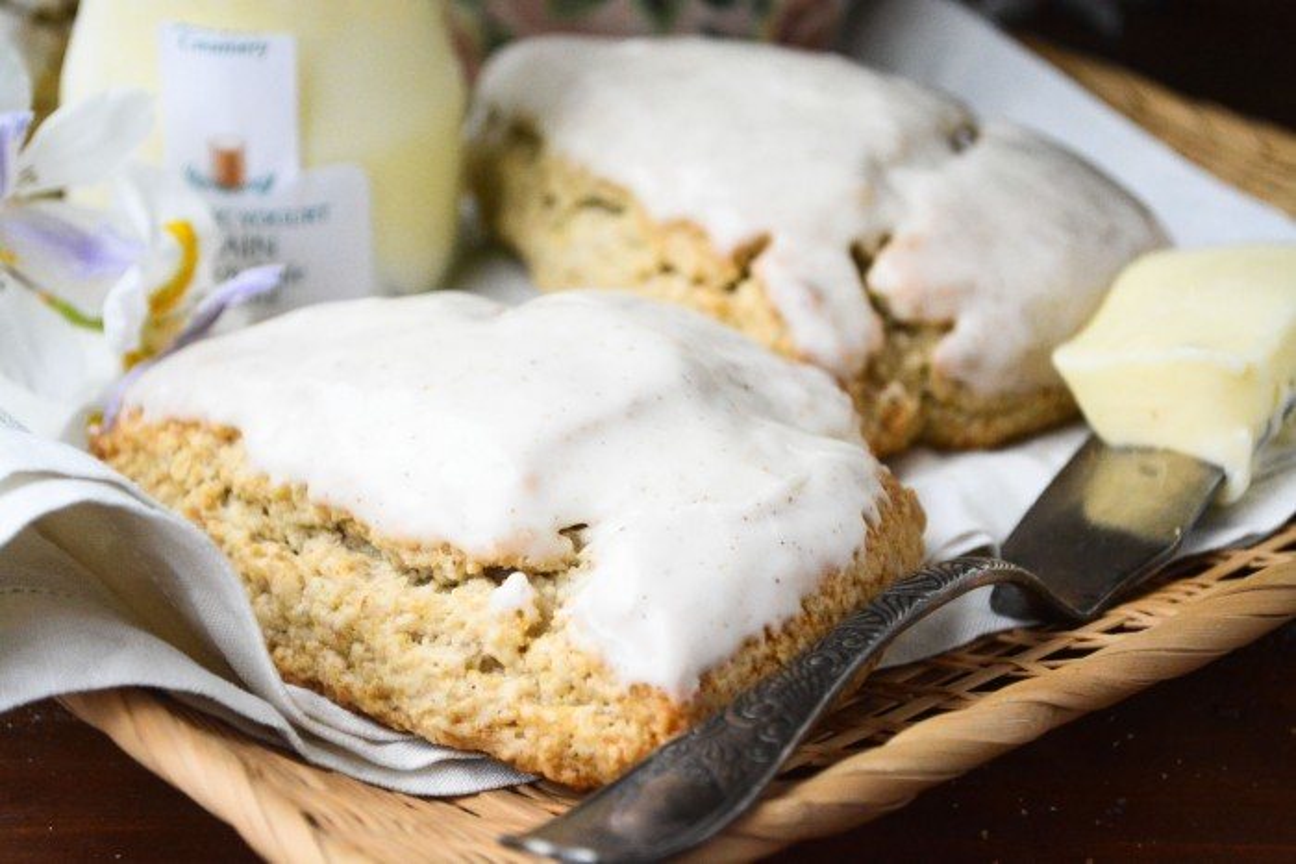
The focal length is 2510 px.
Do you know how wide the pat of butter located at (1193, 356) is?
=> The physical width of the pat of butter located at (1193, 356) comes out to 29 millimetres.
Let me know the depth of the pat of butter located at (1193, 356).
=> The scene depth at the pat of butter located at (1193, 356) is 317 millimetres.
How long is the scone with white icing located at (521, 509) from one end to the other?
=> The overall length of the scone with white icing located at (521, 509) works out to 91 millimetres.
